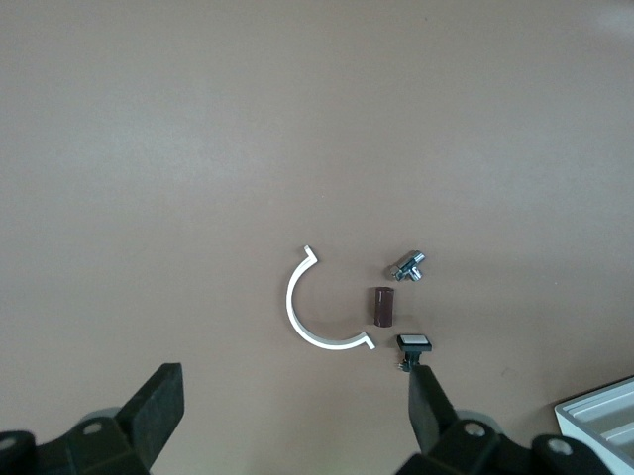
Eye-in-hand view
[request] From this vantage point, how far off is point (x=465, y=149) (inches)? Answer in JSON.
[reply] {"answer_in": 24.5}
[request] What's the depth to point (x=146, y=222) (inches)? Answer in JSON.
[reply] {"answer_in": 23.9}
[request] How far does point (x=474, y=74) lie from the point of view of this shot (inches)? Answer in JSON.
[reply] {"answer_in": 23.9}
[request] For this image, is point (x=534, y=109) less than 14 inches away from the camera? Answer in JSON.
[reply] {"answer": false}
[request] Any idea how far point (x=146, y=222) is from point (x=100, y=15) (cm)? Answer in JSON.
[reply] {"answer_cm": 31.4}
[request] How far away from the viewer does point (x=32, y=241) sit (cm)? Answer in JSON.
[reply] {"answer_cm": 60.2}
